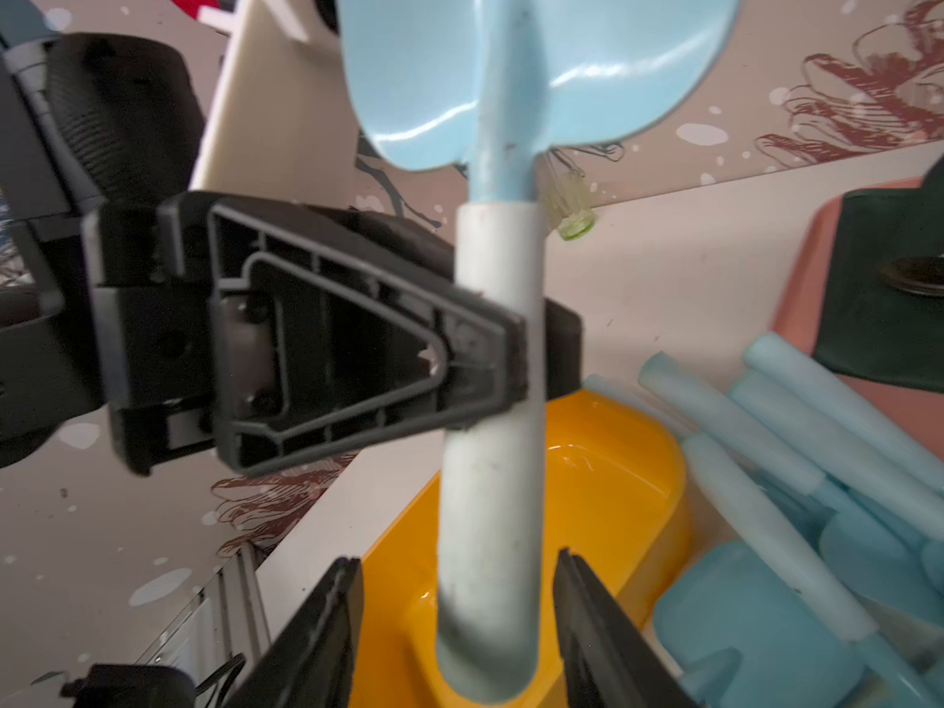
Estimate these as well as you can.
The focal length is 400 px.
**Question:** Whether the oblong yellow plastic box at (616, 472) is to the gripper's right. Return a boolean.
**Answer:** true

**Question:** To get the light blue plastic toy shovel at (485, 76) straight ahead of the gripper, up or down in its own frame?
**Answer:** up

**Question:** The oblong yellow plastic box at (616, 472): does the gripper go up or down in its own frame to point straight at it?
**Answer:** down

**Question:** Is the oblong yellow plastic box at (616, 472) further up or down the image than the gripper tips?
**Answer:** up

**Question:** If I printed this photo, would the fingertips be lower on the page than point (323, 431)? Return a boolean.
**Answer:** true

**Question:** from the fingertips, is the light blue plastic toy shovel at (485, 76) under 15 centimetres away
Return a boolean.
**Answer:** true

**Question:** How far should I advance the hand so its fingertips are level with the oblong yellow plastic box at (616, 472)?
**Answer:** 17.1 centimetres

